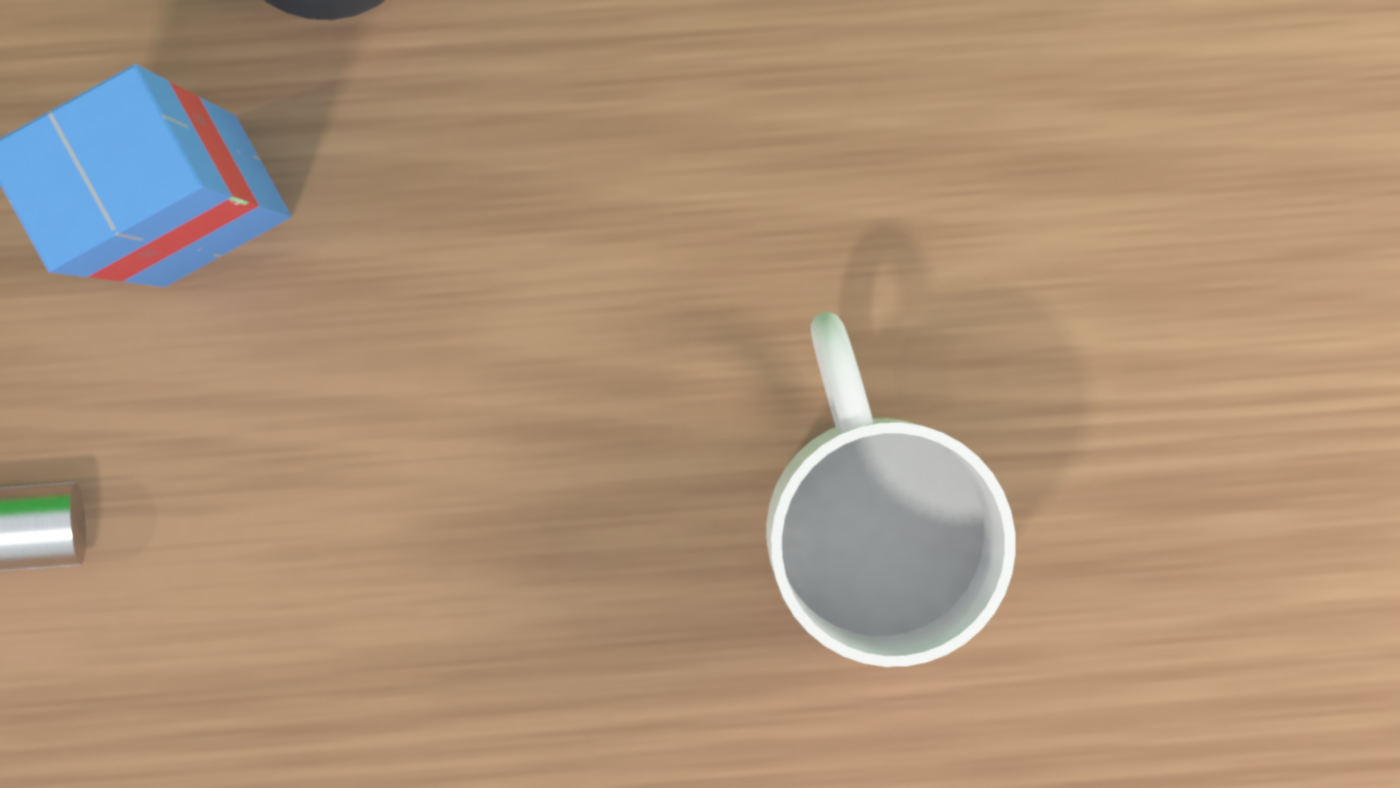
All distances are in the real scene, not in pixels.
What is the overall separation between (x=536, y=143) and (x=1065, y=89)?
17.3 cm

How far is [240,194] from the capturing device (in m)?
1.004

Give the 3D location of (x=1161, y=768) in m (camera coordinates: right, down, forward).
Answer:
(0.151, 0.122, 1.125)

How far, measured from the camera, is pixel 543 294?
3.687ft

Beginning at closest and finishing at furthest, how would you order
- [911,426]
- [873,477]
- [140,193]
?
[140,193] → [911,426] → [873,477]

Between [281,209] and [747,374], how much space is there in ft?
0.524

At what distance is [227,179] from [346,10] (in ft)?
0.361

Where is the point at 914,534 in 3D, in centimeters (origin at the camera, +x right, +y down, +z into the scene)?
(7.0, 4.6, 112.0)

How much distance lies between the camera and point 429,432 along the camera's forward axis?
44.26 inches

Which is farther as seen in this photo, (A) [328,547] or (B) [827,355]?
(A) [328,547]

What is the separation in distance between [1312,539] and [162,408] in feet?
1.239

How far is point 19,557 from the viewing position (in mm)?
1102

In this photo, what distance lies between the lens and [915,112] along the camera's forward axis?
1123 millimetres

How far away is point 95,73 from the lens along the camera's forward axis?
1123 mm

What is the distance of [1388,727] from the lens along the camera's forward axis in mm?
1125

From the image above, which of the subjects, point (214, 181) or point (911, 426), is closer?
point (214, 181)

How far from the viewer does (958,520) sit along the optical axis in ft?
3.676

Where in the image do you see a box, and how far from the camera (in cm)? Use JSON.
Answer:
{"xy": [137, 182], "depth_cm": 92.1}
